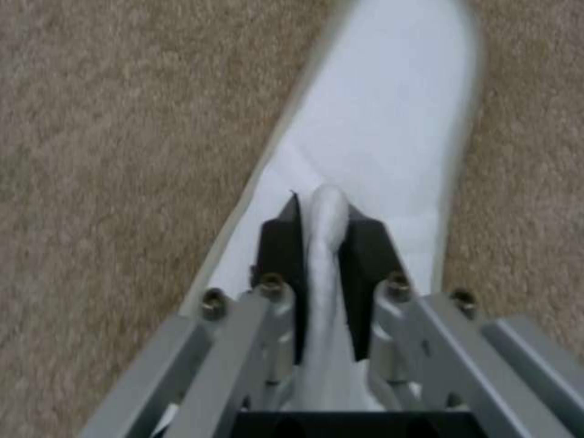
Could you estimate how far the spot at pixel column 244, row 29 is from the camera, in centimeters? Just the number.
16.0

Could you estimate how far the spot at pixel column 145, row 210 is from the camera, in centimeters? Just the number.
13.5

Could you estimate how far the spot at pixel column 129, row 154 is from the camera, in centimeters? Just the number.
14.0

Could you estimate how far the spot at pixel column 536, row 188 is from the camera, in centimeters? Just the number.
14.3

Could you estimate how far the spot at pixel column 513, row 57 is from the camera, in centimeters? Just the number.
16.3

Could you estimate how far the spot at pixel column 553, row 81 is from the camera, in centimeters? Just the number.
15.8

